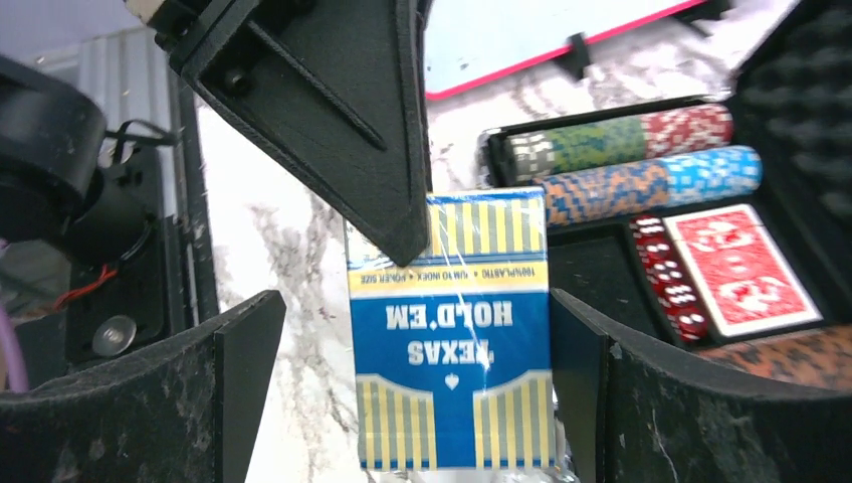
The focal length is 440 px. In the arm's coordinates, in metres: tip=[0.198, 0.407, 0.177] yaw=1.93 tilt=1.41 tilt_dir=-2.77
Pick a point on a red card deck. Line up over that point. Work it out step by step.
Red card deck: at (756, 297)
Where the gripper would land: (413, 299)
Error right in the picture ~ 0.216 m
Error up in the picture ~ 0.056 m
Picture right, in the arm's axes = (cos(yaw), sin(yaw)) = (cos(1.93), sin(1.93)) = (-0.352, 0.936)
Picture up, in the arm's axes = (-sin(yaw), cos(yaw)) = (-0.936, -0.352)
Move = error right * picture right + error up * picture up = 0.216 * (-0.352, 0.936) + 0.056 * (-0.936, -0.352) = (-0.128, 0.182) m
Target = tip + move = (0.198, 0.407) + (-0.128, 0.182) = (0.070, 0.589) m
Distance to move = sqrt((-0.128)**2 + 0.182**2) = 0.223 m
Already lined up (within 0.02 m)? 0.223 >= 0.02, so no
